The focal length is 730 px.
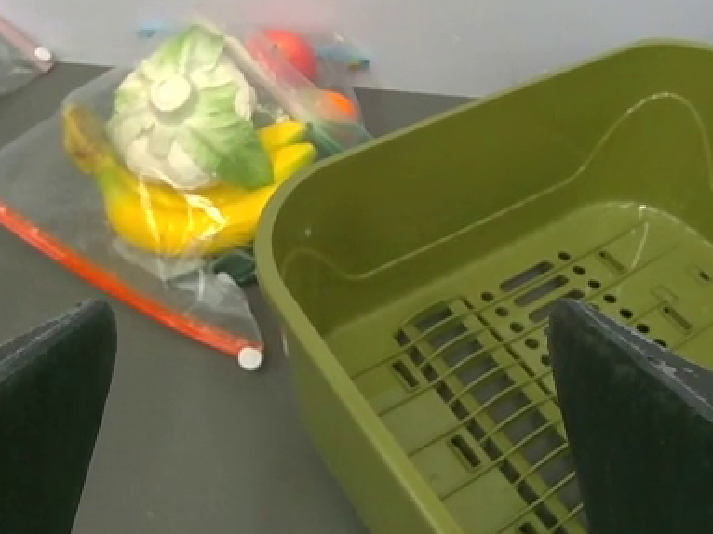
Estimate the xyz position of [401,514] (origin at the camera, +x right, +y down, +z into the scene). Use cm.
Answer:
(1.9, 10.3, 31.2)

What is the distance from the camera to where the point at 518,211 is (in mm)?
544

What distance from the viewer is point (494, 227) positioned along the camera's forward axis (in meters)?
0.54

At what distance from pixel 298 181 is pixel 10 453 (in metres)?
0.29

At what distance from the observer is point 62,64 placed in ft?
2.40

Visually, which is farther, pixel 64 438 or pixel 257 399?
pixel 257 399

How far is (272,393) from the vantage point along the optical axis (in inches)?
19.54

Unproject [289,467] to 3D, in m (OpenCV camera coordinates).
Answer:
(-0.042, 0.125, 0.464)

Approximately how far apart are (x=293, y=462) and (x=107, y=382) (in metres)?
0.34

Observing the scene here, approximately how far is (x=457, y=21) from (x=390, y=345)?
0.34 meters

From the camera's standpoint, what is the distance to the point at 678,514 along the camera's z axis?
9.5 centimetres

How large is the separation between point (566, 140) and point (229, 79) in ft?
0.83

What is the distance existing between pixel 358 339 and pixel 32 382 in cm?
39.7

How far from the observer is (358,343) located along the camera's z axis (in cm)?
50.0

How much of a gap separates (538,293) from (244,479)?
0.25 m

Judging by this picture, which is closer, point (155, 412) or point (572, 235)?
point (155, 412)

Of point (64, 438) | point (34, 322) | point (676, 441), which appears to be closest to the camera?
point (676, 441)

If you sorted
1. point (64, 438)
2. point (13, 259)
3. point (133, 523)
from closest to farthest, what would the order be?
point (64, 438)
point (133, 523)
point (13, 259)

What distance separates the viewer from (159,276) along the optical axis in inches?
21.51

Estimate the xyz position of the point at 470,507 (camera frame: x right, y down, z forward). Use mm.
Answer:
(65, 138, 432)

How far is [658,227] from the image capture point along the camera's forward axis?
0.58 m

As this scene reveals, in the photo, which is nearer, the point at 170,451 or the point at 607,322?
the point at 607,322

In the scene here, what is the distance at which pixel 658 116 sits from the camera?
1.762 feet
